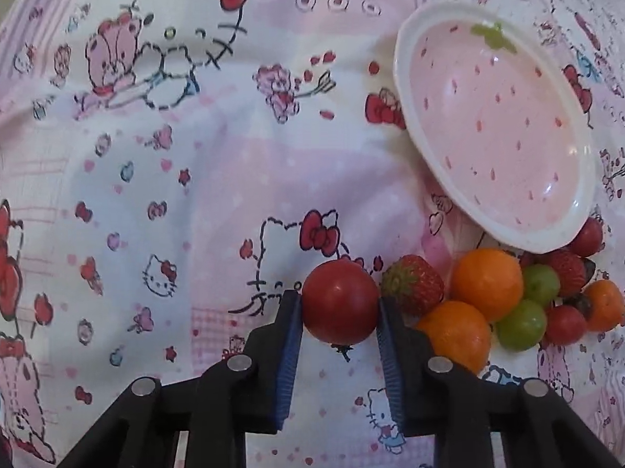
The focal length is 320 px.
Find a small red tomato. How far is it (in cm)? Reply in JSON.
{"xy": [340, 295], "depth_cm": 10.9}
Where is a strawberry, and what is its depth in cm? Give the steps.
Pixel: (415, 286)
Endpoints: (391, 264), (433, 307)
Size in pixels = √((433 - 391)² + (307 - 264)²) = 60 px
Physical size ≈ 3.0 cm
Depth = focal length · physical size / size in pixels = 320 · 3.0 / 60 = 16.0 cm
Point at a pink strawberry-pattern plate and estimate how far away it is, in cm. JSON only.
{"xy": [494, 118], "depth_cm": 21.7}
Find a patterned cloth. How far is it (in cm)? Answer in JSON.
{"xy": [180, 130], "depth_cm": 13.1}
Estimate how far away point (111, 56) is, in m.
0.136
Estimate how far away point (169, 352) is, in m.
0.125
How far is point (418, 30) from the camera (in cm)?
18.6
